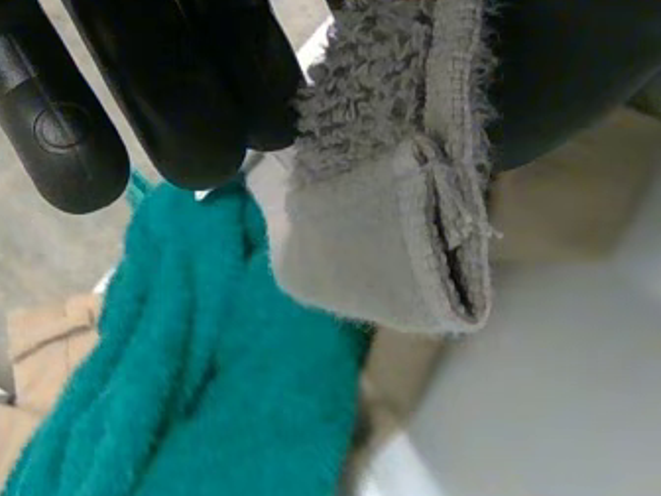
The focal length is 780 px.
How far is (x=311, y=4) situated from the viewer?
0.69 m

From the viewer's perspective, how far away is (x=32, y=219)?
0.66m

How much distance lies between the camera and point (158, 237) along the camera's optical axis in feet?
1.24

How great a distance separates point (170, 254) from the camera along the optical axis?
0.36m

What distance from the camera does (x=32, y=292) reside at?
0.68 meters

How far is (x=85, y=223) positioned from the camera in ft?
2.22

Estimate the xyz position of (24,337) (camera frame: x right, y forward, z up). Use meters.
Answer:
(-0.193, 0.479, -0.056)

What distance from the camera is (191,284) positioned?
13.53 inches

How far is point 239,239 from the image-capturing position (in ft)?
1.19

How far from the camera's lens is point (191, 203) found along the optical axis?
38.8 cm
